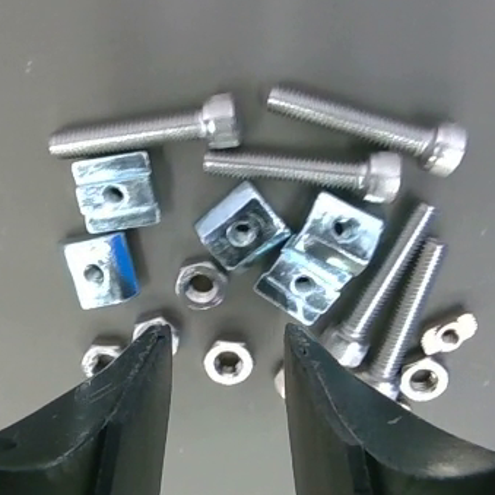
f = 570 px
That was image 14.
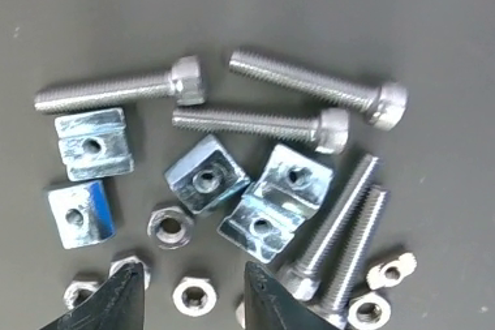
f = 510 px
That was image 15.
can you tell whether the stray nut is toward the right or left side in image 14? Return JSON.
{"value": "right"}
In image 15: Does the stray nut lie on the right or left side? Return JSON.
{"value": "right"}
